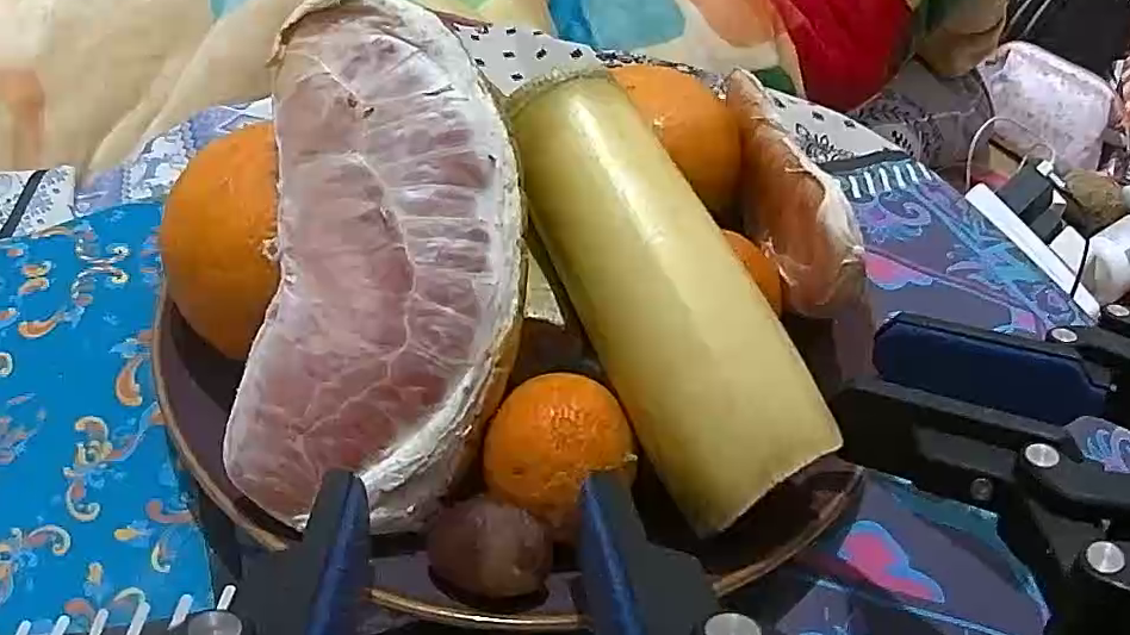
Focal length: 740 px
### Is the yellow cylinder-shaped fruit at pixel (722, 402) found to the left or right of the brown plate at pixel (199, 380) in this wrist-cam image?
right

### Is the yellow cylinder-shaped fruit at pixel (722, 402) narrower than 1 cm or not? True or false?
false

